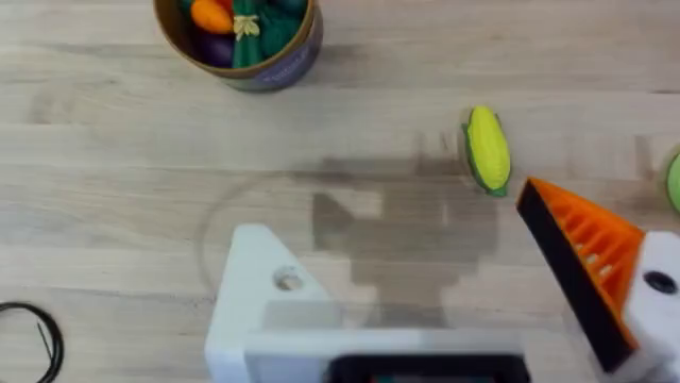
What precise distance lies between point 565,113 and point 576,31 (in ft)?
0.313

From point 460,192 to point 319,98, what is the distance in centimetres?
18.6

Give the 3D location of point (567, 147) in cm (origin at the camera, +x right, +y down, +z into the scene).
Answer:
(24.5, -5.1, 41.0)

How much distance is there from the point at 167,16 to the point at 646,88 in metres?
0.490

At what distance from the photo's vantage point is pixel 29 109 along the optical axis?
0.450 m

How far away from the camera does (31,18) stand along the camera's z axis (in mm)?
466

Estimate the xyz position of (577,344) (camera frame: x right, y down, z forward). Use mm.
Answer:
(241, 149, 387)

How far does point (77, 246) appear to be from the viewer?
0.427 m

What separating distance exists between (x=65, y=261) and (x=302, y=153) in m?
0.286

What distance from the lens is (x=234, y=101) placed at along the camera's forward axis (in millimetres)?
438

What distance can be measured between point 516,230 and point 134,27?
0.491 metres

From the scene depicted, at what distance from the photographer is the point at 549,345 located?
0.389m

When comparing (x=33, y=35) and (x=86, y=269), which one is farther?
(x=33, y=35)

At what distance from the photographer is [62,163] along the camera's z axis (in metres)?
0.440

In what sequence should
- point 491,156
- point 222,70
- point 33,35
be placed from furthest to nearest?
point 33,35
point 491,156
point 222,70

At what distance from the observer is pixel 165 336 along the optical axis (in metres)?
0.410

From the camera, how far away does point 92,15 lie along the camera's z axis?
1.517 ft

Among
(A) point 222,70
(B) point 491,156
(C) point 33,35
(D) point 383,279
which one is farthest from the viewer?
(C) point 33,35

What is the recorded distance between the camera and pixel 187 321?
411 millimetres

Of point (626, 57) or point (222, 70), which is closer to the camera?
point (222, 70)

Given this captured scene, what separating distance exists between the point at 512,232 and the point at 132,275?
40.8 cm

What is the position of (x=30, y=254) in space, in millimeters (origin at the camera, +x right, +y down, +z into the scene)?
(-340, 66, 428)
